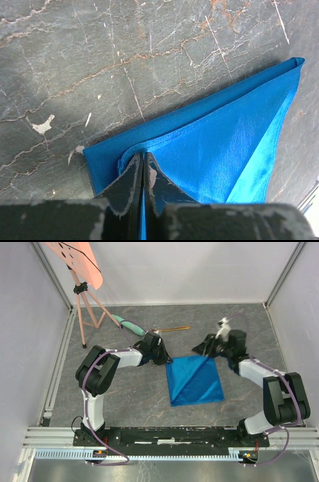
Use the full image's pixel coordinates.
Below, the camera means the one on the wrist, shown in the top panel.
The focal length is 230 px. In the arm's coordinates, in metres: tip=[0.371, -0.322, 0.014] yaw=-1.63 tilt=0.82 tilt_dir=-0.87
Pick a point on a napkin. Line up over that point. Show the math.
Napkin: at (230, 134)
Spot straight below the gripper: (137, 155)
Offset right in the image ≈ 0.101 m
Offset up in the image ≈ -0.008 m (measured parallel to the ground, though from here the point appears above the landing spot)
Image right, in the arm's axes = (cos(yaw), sin(yaw)) = (cos(-1.63), sin(-1.63)) = (-0.059, -0.998)
Image up, in the arm's axes = (-sin(yaw), cos(yaw)) = (0.998, -0.059)
Move = offset right × image right + offset up × image up = 0.101 × (-0.059, -0.998) + (-0.008) × (0.998, -0.059) = (-0.014, -0.100) m
Goal = tip + move = (0.371, -0.322) + (-0.014, -0.100) = (0.357, -0.422) m
Length of the move = √((-0.014)² + (-0.100)²) = 0.101 m
Lined up before the move (within 0.02 m)? 0.101 ≥ 0.02, so no
